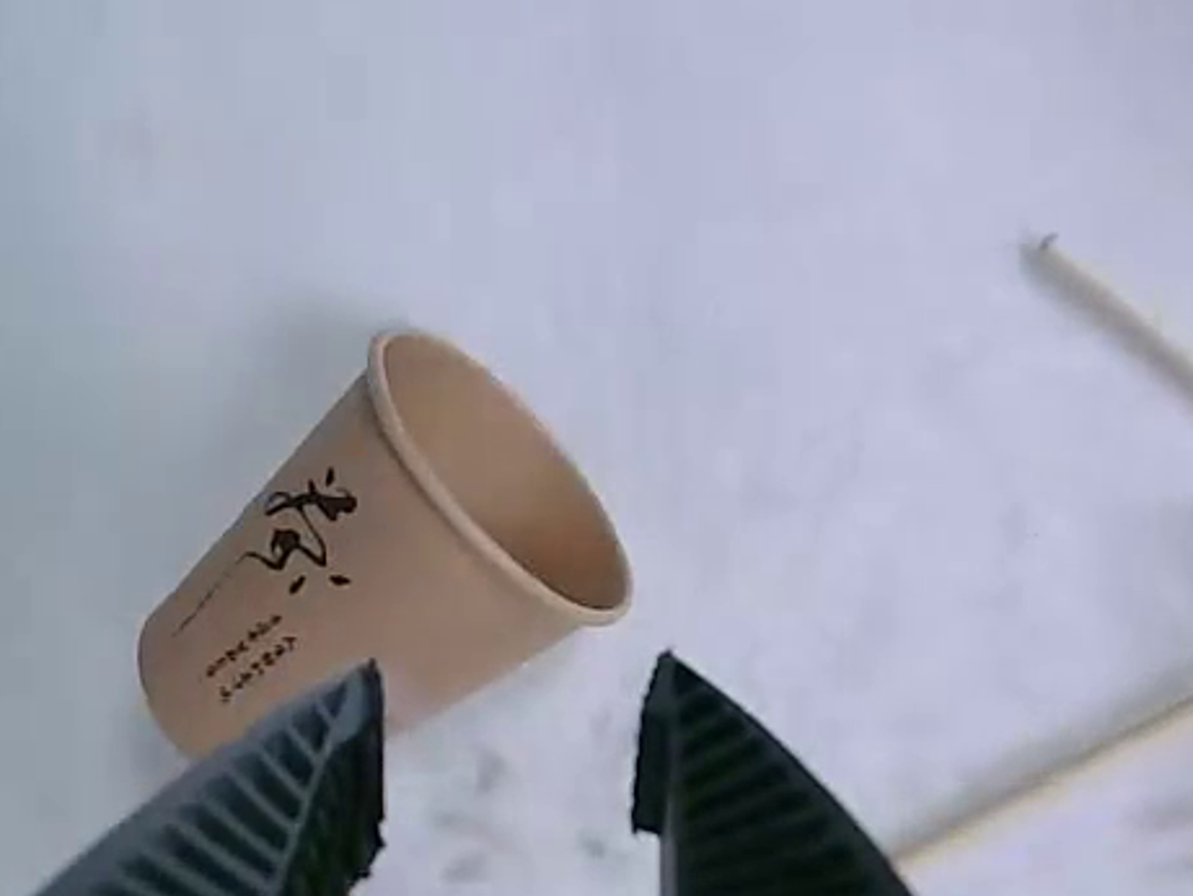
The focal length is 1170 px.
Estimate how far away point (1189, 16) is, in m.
0.234
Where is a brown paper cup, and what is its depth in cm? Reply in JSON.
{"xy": [430, 537], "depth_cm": 20.4}
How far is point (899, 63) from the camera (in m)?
0.248
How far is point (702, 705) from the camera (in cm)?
12.0
